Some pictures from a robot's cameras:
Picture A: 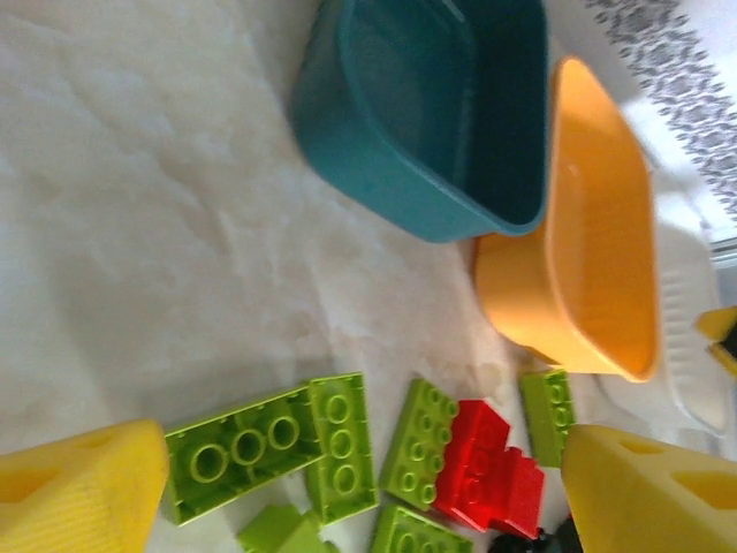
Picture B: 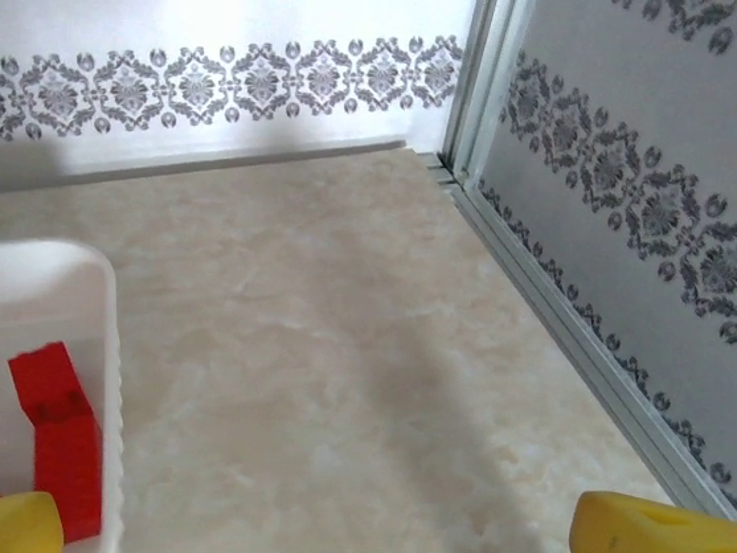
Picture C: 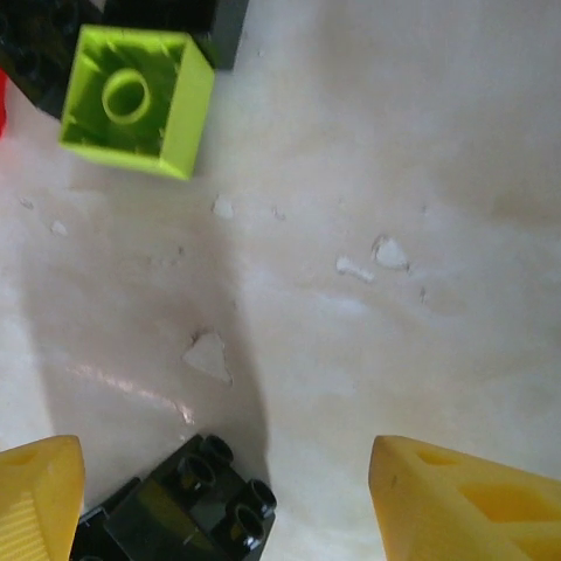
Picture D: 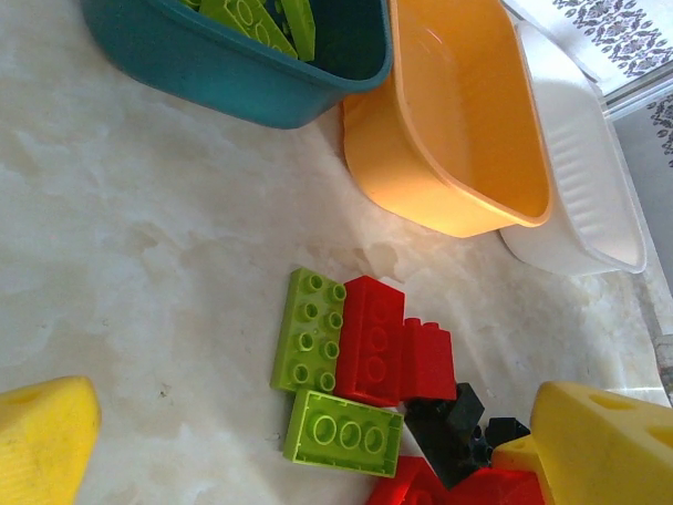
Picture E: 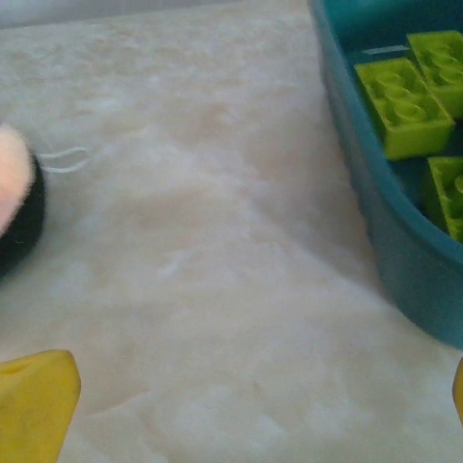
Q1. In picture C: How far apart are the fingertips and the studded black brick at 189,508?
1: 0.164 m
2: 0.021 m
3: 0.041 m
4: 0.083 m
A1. 2: 0.021 m

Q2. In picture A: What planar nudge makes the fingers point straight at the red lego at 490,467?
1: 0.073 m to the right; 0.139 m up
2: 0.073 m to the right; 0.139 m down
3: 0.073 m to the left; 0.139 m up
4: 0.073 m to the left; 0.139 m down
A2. 2: 0.073 m to the right; 0.139 m down

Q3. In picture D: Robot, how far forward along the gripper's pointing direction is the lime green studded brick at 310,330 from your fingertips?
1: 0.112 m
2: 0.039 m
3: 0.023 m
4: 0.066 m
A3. 1: 0.112 m

